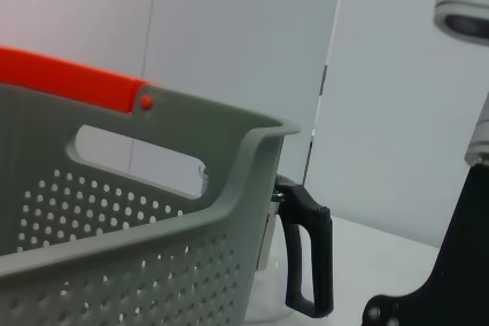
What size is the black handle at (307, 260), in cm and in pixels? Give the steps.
Real size ≈ 10.9 cm
Opposite edges: (301, 185), (313, 317)
Size in pixels = sqrt((313 - 301)^2 + (317 - 185)^2) = 133 px
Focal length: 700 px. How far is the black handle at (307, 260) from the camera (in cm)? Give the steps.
Distance = focal length * real size / size in pixels = 700 * 10.9 / 133 = 57.4 cm
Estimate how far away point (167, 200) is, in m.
0.445
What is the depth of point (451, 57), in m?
0.898
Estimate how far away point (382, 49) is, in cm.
94.1
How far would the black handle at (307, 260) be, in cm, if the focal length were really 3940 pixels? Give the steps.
Distance = focal length * real size / size in pixels = 3940 * 10.9 / 133 = 322.9 cm
